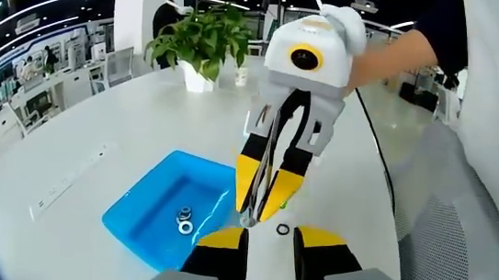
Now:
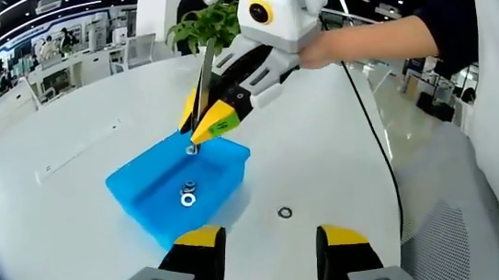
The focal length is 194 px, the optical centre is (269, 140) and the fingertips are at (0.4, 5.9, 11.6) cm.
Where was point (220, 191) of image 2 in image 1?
[216, 215]
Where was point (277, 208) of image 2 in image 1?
[274, 226]
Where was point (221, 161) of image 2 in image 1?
[213, 183]
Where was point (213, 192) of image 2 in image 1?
[209, 216]
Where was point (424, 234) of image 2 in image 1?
[418, 231]
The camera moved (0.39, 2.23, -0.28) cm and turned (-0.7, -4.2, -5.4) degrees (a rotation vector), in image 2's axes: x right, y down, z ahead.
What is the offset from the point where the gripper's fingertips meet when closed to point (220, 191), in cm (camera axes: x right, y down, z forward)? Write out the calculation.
Match in image 1: (216, 215)
Lens distortion: too large to triangulate
Depth by eye ≈ 22.1 cm
Right of the camera ≈ -5.9 cm
Down from the camera ≈ 6.1 cm
From the fingertips = (right, down, depth) - fingertips = (-5.9, 6.1, 22.1) - (0.4, 5.9, 11.6) = (-6.3, 0.2, 10.5) cm
Would closing now pinch that exact spot? no
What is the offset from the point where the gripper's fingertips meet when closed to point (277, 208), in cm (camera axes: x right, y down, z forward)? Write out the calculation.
Match in image 1: (274, 226)
Lens distortion: too large to triangulate
Depth by eye ≈ 24.5 cm
Right of the camera ≈ 1.0 cm
Down from the camera ≈ 9.1 cm
From the fingertips = (right, down, depth) - fingertips = (1.0, 9.1, 24.5) - (0.4, 5.9, 11.6) = (0.6, 3.2, 12.9) cm
Would closing now pinch that exact spot? no
